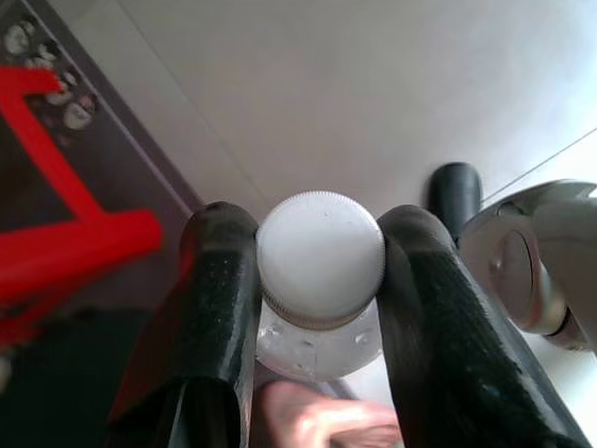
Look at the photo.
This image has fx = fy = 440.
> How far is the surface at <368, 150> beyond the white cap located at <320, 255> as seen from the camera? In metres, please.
The difference in camera distance, the surface at <368, 150> minus the white cap located at <320, 255>, is 0.547 m.
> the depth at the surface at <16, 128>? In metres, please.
The surface at <16, 128> has a depth from the camera of 0.566 m.
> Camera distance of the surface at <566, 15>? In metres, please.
The depth at the surface at <566, 15> is 0.569 m.
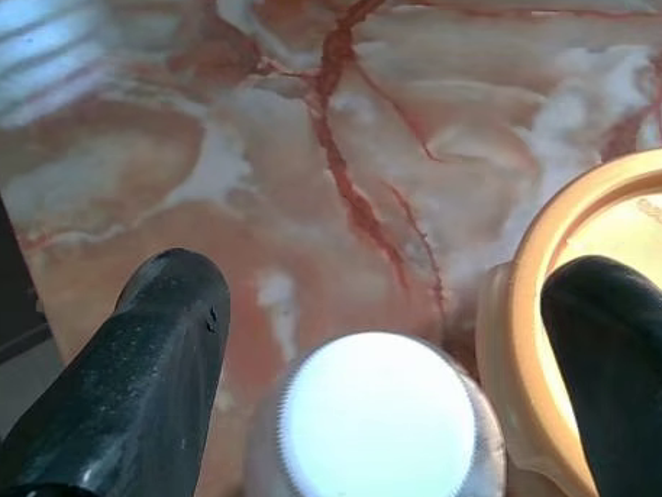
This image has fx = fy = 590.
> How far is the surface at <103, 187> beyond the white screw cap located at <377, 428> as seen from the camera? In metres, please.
The difference in camera distance, the surface at <103, 187> minus the white screw cap located at <377, 428>, is 0.190 m.
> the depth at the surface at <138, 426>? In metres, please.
The surface at <138, 426> has a depth from the camera of 0.061 m.
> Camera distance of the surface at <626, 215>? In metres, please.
The depth at the surface at <626, 215> is 0.180 m.
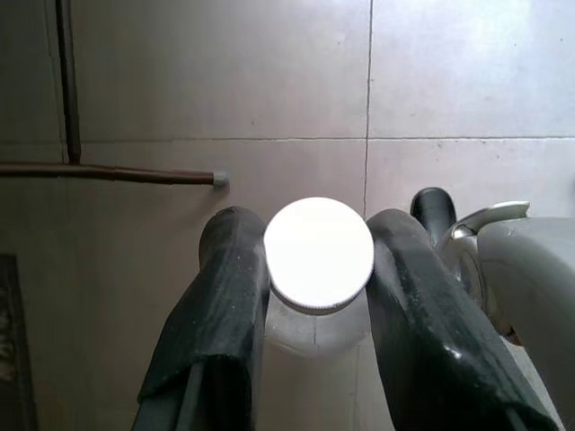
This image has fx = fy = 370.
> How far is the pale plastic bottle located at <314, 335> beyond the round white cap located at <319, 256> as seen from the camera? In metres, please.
The difference in camera distance, the pale plastic bottle located at <314, 335> minus the round white cap located at <319, 256>, is 0.023 m.
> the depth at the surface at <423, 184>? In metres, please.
The surface at <423, 184> has a depth from the camera of 0.649 m.
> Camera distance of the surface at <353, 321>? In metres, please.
The depth at the surface at <353, 321> is 0.107 m.
